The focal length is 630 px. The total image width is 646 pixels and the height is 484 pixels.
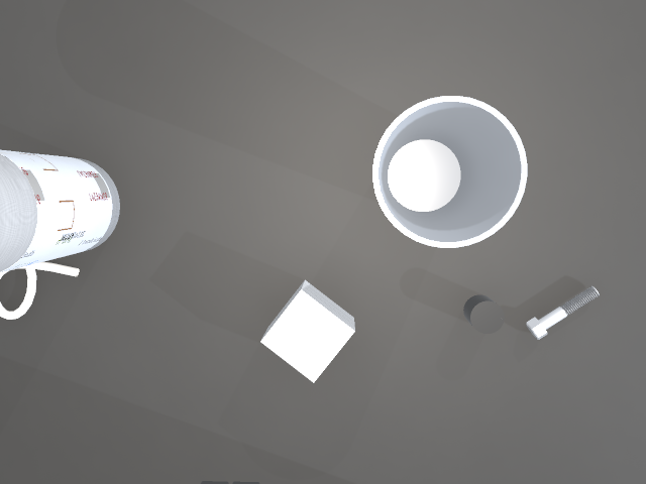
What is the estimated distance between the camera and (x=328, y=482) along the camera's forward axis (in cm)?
44.7

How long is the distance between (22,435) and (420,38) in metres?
0.40

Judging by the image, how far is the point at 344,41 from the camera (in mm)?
420

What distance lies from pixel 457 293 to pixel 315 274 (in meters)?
0.10

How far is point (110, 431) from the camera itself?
1.474 ft

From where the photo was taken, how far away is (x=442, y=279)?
0.43m

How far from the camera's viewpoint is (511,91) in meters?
0.42

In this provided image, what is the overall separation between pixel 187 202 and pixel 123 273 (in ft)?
0.23

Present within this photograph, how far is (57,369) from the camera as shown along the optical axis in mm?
447

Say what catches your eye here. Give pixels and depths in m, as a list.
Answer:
- cup [449, 171]: 0.422 m
- bolt [560, 313]: 0.422 m
- cube [309, 331]: 0.395 m

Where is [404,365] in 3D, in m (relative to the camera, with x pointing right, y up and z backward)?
(0.056, -0.085, -0.438)

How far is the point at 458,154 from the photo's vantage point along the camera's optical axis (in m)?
0.41

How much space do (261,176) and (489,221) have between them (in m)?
0.16

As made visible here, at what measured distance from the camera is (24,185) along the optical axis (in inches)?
12.10

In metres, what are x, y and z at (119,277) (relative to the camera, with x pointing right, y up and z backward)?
(-0.144, -0.025, -0.439)
